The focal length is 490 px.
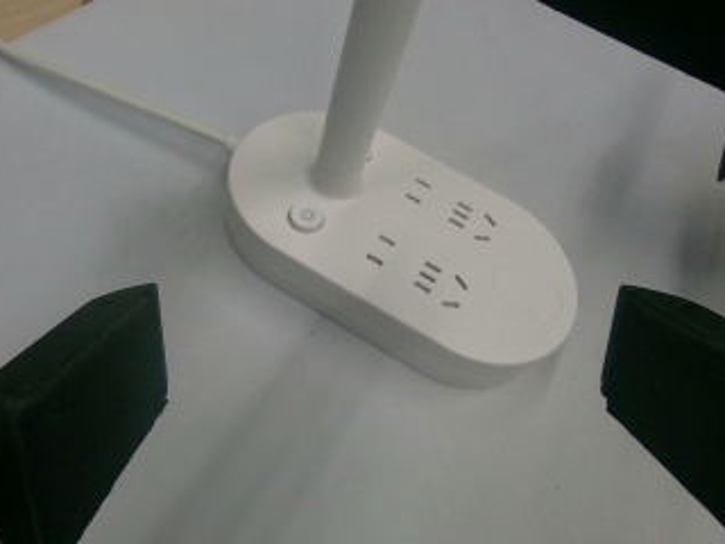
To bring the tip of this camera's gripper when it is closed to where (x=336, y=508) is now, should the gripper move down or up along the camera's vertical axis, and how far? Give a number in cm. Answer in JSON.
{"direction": "down", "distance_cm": 8.6}

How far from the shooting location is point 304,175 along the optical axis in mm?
237

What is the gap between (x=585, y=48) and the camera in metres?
0.421

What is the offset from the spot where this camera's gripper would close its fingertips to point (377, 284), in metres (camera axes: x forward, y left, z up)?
(0.101, -0.002, 0.002)

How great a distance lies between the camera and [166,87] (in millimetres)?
289

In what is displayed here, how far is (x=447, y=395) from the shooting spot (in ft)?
0.750

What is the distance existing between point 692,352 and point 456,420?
157 mm

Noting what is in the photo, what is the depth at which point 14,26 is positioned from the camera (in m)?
0.306

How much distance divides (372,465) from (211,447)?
66mm

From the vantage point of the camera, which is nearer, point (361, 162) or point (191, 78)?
point (361, 162)

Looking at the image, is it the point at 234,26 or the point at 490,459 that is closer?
the point at 490,459

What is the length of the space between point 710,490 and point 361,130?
0.164 m

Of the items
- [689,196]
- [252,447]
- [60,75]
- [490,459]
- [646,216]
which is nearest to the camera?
[252,447]

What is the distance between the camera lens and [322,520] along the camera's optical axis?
0.621 ft

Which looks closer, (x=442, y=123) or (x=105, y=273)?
(x=105, y=273)

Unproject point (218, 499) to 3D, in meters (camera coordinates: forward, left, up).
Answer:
(0.184, 0.055, -0.087)

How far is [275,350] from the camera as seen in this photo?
0.723 feet

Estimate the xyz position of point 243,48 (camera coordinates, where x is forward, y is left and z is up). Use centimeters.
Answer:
(32.4, 8.0, 14.9)

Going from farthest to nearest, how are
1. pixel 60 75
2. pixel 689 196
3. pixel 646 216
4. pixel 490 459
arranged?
pixel 689 196 > pixel 646 216 > pixel 60 75 > pixel 490 459

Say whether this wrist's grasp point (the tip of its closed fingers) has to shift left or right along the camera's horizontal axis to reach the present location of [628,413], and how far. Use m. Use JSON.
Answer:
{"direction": "right", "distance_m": 0.044}

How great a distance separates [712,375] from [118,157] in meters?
0.266

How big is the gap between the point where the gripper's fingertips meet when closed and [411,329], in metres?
0.098

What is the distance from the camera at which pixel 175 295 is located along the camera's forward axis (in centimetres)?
22.2

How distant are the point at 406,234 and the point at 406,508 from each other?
118 millimetres

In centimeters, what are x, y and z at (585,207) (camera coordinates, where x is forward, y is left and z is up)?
(31.8, -14.1, 4.1)

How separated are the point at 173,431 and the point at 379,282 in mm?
105

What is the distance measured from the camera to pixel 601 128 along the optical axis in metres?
0.368
